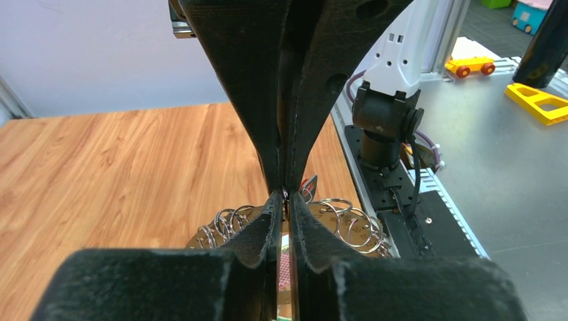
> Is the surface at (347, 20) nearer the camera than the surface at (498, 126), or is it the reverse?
the surface at (347, 20)
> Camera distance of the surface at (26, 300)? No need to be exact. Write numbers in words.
thirty-five centimetres
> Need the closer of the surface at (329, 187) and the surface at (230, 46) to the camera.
the surface at (230, 46)
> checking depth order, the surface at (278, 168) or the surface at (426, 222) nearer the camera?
the surface at (278, 168)
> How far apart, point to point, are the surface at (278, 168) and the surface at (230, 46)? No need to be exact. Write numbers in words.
seven centimetres
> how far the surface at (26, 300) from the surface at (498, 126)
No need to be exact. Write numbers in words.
seventy-eight centimetres
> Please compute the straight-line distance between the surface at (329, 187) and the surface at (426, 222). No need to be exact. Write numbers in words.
fifteen centimetres
